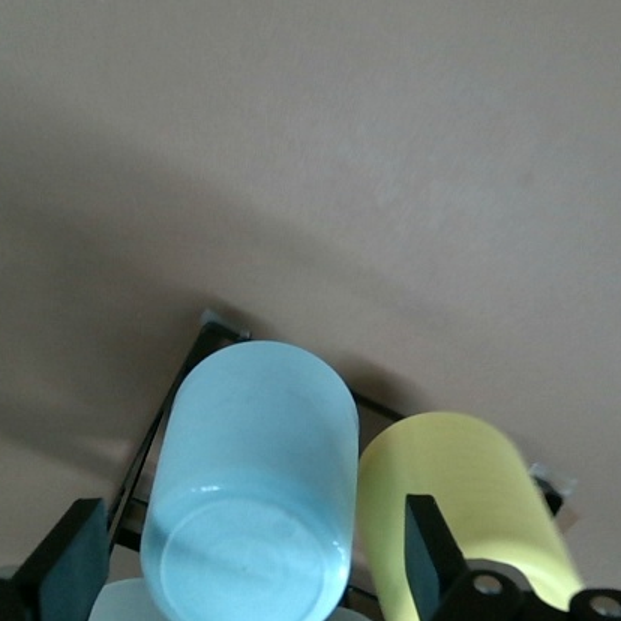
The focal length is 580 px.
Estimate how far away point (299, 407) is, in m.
0.191
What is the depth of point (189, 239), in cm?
29.5
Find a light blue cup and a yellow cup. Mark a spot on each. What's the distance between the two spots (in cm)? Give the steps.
Light blue cup: pixel (248, 534), depth ~ 15.7 cm
Yellow cup: pixel (450, 456), depth ~ 21.8 cm
Gap in the image plane ~ 7.1 cm
Depth gap = 21.8 - 15.7 = 6.1 cm
Total distance = sqrt(gap in the image plane**2 + depth gap**2) = sqrt(7.1**2 + 6.1**2) = 9.4 cm
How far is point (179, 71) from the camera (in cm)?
27.8
